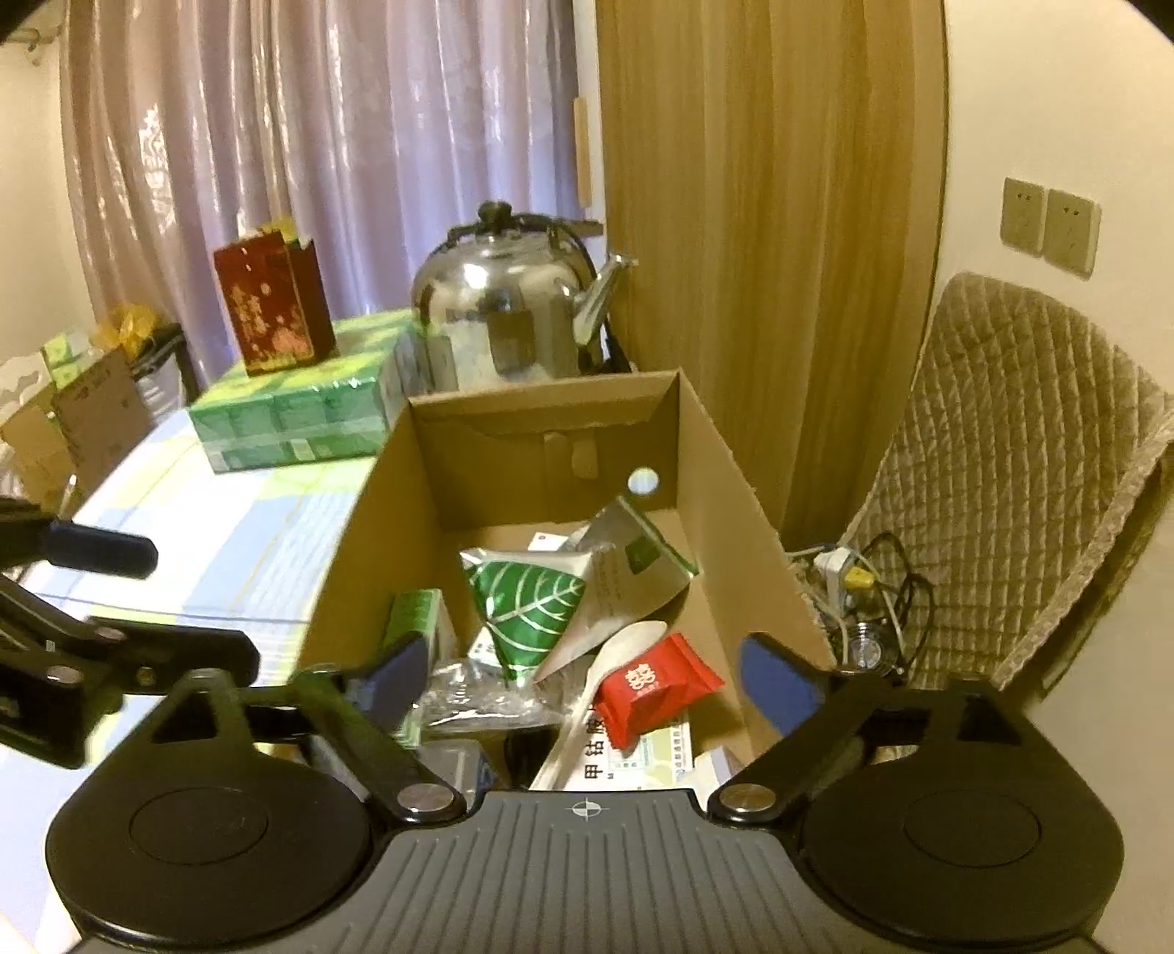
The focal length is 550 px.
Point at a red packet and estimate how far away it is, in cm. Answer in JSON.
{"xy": [670, 677], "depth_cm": 27.8}
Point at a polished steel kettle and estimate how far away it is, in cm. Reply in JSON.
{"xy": [511, 299], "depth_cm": 56.0}
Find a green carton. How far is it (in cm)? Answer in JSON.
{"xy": [332, 409], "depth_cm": 54.6}
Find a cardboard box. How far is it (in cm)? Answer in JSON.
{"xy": [486, 468], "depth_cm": 43.9}
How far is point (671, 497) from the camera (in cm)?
47.2
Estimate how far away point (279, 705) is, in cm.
7.4
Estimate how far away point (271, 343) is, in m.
0.552
